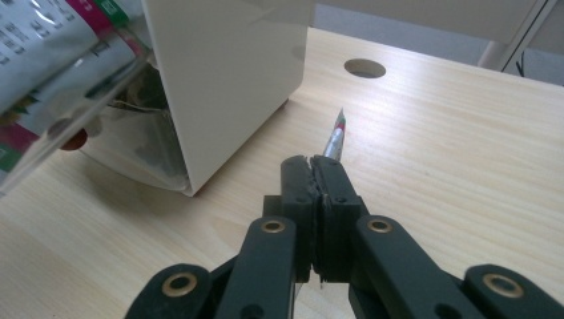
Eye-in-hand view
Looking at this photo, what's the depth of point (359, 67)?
That's 0.344 metres.
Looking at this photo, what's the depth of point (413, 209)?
That's 0.200 metres.
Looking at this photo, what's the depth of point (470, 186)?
That's 0.217 metres.
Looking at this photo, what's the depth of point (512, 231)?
That's 0.190 metres.
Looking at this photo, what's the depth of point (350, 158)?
That's 0.232 metres.
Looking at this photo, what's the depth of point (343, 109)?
That's 0.280 metres.
